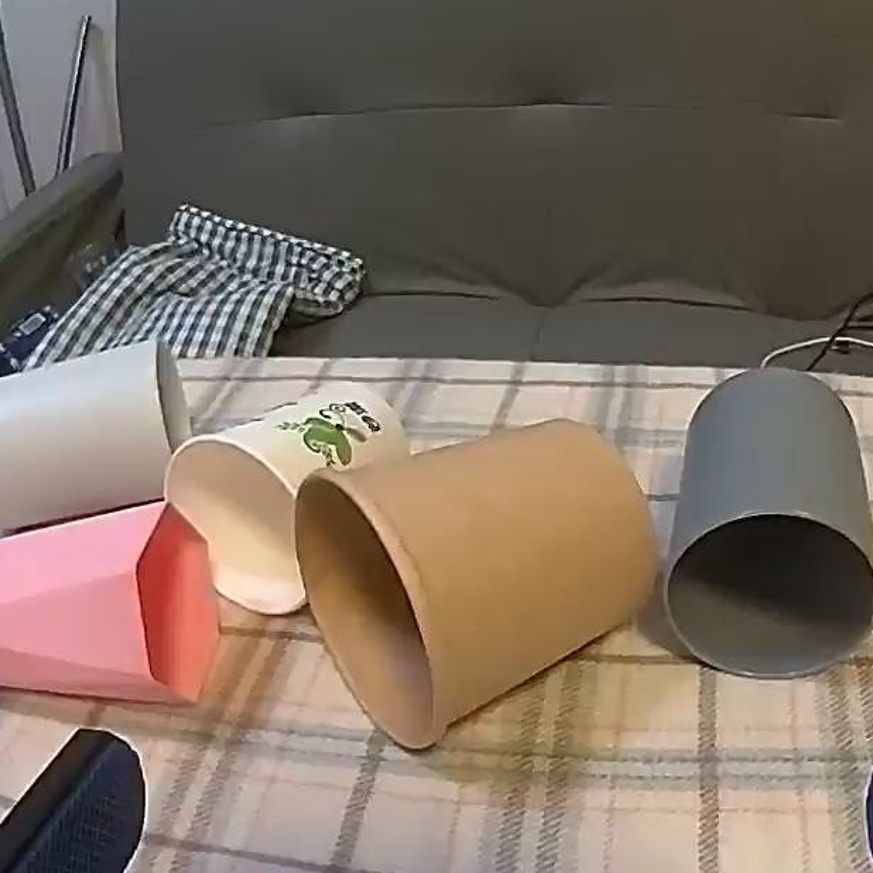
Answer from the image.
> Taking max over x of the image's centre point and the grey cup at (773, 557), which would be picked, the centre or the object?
The object.
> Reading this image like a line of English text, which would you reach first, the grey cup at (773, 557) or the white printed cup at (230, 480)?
The white printed cup.
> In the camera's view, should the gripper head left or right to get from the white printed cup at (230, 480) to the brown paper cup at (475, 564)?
Right.
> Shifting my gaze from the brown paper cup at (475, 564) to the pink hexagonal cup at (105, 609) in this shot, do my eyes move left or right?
Left.
